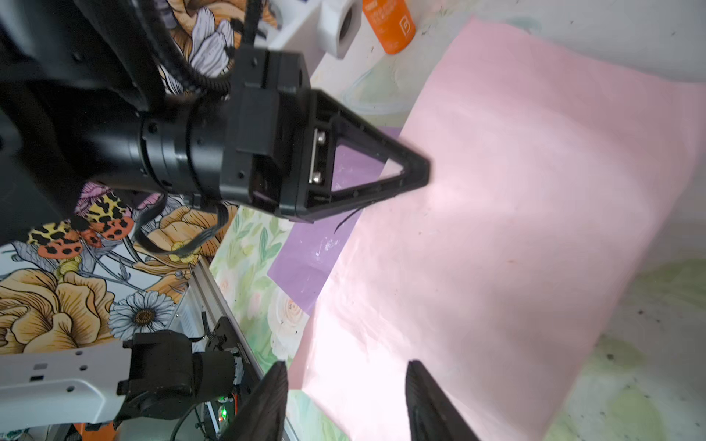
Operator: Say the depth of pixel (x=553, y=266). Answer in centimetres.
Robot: 12.3 centimetres
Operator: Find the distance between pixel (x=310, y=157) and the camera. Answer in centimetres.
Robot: 13.0 centimetres
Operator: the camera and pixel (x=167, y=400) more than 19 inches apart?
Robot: no
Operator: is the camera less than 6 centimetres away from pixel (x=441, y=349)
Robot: no
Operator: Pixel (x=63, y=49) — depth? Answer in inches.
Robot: 4.0 inches
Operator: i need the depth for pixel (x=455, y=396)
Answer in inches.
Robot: 5.1 inches
